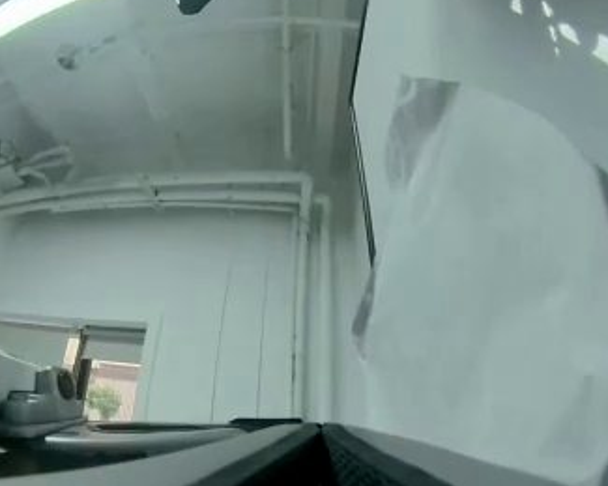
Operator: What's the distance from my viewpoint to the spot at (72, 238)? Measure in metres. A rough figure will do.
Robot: 2.4 m
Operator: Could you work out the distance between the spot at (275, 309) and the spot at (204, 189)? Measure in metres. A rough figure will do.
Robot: 1.2 m
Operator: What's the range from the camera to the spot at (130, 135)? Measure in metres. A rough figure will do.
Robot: 2.6 m
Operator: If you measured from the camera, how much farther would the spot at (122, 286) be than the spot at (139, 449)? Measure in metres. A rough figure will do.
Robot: 2.0 m
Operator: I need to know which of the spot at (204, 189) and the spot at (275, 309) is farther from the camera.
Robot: the spot at (204, 189)
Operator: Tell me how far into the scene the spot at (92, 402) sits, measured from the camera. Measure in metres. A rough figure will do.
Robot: 1.8 m
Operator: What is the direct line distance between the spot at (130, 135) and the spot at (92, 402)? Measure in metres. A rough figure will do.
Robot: 2.5 m
